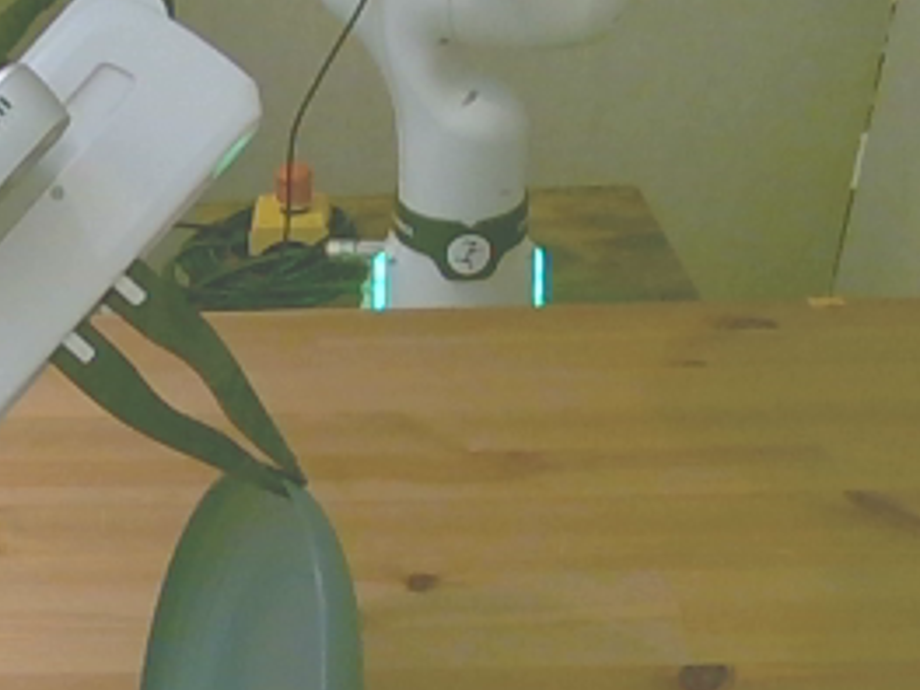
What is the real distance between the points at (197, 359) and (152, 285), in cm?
3.1
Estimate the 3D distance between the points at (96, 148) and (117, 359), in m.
0.075
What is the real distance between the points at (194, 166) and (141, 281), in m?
0.045
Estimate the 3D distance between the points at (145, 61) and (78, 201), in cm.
5.5
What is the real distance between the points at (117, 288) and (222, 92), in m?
0.079
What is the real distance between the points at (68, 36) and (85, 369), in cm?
11.7
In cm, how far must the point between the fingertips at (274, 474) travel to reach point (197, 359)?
5.3
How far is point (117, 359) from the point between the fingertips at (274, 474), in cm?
7.3
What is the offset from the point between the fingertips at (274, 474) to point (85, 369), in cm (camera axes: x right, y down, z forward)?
-6.8, -3.9, -1.7
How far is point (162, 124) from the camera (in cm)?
48.2
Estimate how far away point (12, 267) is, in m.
0.481
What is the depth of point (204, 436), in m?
0.494
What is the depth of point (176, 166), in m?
0.483
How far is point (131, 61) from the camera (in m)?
0.481
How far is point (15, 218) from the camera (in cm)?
48.0
